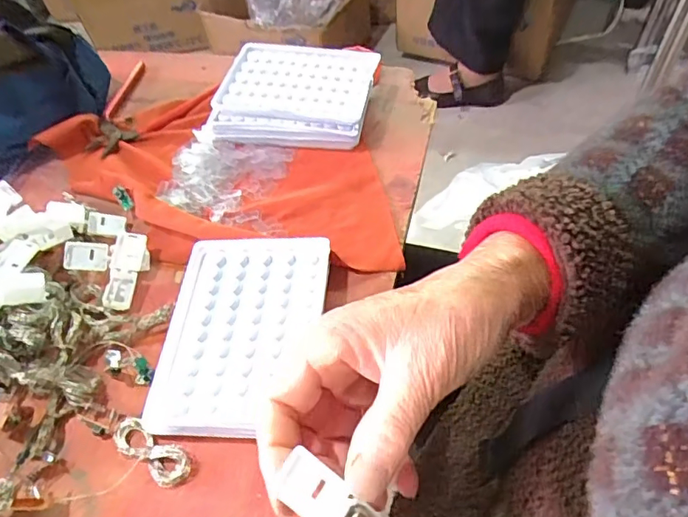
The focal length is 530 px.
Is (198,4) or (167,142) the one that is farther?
(198,4)

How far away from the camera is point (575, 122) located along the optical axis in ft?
4.002

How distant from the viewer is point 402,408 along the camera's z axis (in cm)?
20.9

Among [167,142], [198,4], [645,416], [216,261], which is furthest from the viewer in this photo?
[198,4]

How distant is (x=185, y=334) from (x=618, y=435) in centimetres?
24.0

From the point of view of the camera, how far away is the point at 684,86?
315 millimetres

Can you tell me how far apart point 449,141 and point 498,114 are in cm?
17.5

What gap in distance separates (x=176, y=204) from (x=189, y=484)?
0.713ft

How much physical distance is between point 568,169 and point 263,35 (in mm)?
1232

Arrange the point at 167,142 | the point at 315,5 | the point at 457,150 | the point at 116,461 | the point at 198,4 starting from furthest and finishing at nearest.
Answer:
the point at 198,4 > the point at 315,5 > the point at 457,150 > the point at 167,142 > the point at 116,461

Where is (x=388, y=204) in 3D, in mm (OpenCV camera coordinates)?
(34, -41, 407)

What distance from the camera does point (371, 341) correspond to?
0.229 metres

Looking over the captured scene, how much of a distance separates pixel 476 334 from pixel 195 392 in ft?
0.537

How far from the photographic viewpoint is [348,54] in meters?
0.475

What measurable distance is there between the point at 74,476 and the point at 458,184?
2.154ft

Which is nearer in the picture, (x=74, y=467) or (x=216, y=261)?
(x=74, y=467)

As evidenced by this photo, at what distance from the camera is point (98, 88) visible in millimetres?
513

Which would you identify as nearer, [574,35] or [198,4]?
[574,35]

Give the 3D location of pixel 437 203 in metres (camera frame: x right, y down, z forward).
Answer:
(0.144, -0.085, 0.818)

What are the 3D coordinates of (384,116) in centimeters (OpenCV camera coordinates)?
(3.7, -13.0, 48.4)

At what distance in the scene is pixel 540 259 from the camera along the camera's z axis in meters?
0.254

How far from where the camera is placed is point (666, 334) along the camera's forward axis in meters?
0.205

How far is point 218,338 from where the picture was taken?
0.319 metres
